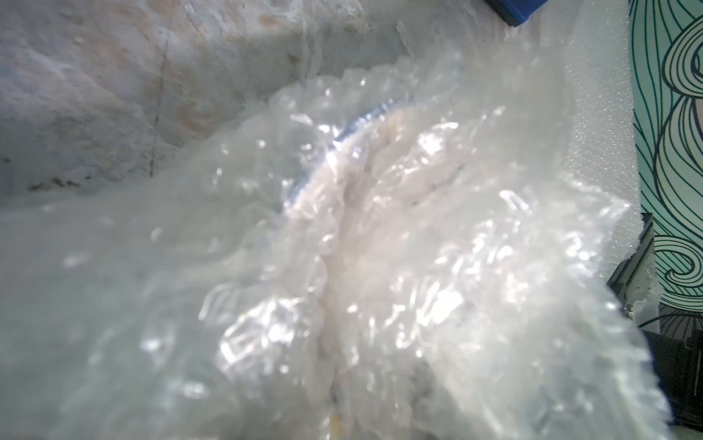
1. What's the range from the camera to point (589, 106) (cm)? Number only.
30.0
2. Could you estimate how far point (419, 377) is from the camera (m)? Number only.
0.096
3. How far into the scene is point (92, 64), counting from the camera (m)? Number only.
0.086
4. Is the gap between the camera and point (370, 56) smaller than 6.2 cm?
no
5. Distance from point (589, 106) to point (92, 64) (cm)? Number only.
45.0
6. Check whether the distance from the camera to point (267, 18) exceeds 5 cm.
yes
